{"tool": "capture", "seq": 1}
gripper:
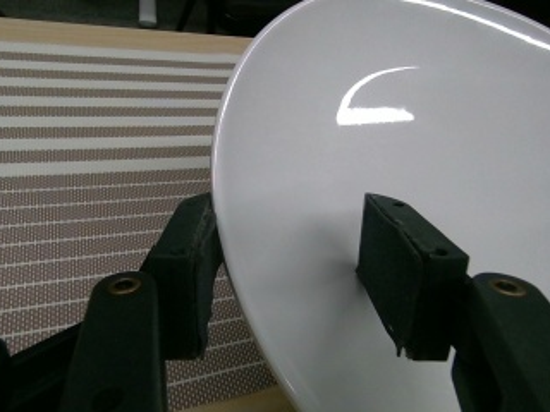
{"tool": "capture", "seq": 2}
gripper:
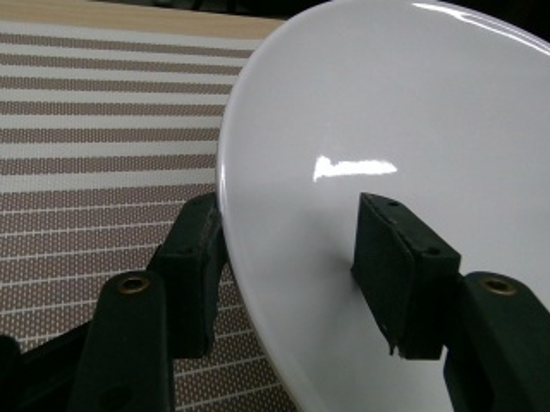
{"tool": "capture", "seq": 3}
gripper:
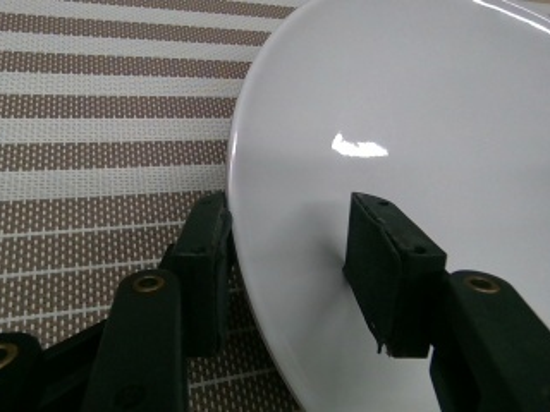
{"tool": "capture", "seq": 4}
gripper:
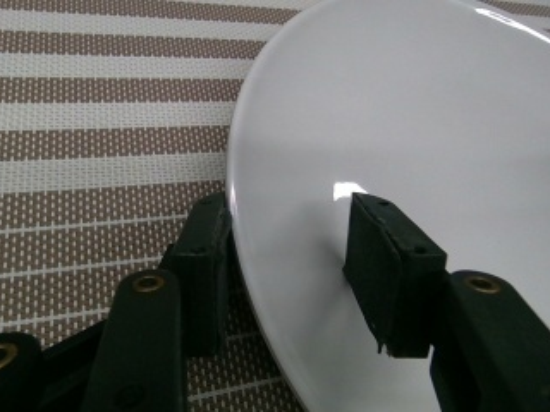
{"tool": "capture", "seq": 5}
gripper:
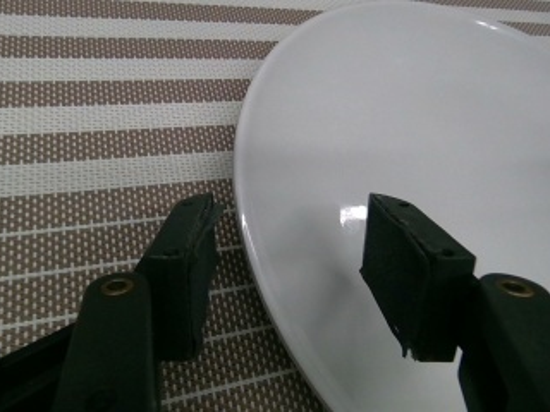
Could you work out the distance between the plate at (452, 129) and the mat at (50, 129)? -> about 16.2 cm
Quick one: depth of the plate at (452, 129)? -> about 17.0 cm
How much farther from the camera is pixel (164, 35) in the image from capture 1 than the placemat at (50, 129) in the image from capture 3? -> 23.3 cm
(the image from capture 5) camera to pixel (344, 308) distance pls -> about 9.8 cm
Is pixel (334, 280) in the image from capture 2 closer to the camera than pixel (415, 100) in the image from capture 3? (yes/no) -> yes
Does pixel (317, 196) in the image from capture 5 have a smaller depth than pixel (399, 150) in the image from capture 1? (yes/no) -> yes
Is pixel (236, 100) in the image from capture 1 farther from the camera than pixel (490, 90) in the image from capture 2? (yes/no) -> no
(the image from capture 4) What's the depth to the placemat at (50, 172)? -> about 11.1 cm
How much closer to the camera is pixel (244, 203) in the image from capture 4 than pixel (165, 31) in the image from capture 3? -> 7.1 cm
